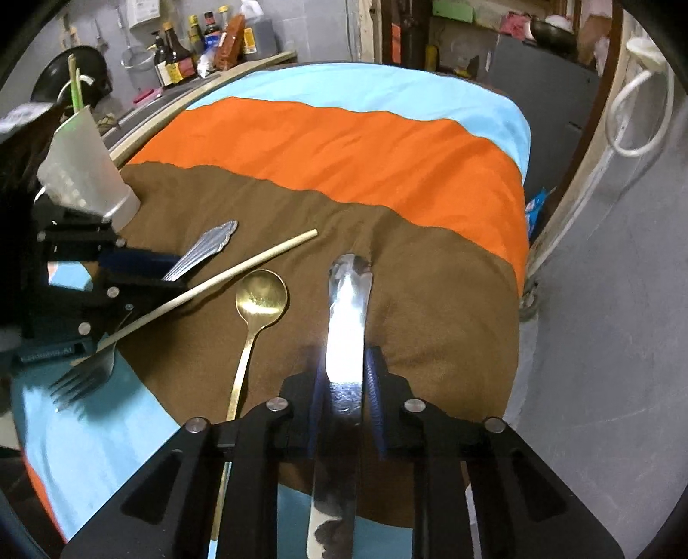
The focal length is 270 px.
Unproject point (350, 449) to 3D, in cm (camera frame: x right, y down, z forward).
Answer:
(0.4, 6.5, 9.2)

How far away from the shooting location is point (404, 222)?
0.514ft

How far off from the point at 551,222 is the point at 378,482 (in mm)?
1009

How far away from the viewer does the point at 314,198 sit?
0.560ft

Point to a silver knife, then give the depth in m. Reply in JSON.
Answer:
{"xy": [346, 318], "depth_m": 0.124}

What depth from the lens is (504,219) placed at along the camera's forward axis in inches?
6.35

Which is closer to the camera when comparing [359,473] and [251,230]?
[359,473]

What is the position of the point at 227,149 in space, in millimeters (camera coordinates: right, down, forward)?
(-117, -141, 227)

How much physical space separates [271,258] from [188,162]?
0.194 metres

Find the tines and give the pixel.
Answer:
[81,379]

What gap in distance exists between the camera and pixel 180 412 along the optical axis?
4.21 inches

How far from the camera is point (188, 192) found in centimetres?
19.4

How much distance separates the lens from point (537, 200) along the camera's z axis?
874mm

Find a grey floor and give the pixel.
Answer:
[602,301]

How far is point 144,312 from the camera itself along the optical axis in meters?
0.120

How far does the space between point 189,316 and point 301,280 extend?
0.227ft

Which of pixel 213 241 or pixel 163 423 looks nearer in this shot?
pixel 163 423

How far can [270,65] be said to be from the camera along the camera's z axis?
532mm

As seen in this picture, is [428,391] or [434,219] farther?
[434,219]

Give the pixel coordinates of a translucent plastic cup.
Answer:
(81, 172)

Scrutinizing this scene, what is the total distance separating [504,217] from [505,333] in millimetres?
88
